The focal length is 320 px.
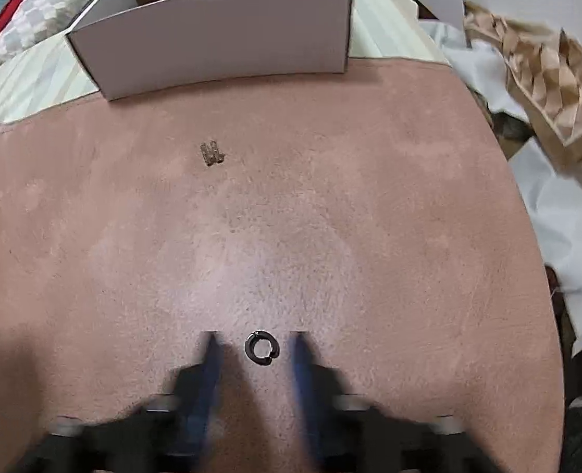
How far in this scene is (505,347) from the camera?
0.124 m

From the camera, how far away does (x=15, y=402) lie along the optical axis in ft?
0.359

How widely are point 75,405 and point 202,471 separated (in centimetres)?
7.1

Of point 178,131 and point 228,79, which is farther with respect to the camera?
point 228,79

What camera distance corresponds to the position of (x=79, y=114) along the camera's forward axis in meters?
0.200

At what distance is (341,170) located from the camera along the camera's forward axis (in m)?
0.166

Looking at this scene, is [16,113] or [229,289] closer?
[229,289]

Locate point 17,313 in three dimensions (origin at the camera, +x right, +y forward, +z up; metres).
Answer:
(-0.158, 0.132, -0.042)

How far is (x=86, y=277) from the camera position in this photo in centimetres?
14.2

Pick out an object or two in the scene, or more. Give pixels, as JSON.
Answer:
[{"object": "small black ring", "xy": [261, 347]}]

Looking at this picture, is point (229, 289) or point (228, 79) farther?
point (228, 79)

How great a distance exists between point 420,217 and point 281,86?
121 millimetres

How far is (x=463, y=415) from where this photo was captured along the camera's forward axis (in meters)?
0.112

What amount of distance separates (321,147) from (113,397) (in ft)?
0.545

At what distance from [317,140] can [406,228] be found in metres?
0.069

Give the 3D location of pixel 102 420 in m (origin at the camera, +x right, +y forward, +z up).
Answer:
(-0.085, 0.111, -0.084)

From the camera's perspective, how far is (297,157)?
0.170m

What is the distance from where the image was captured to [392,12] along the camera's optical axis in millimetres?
253
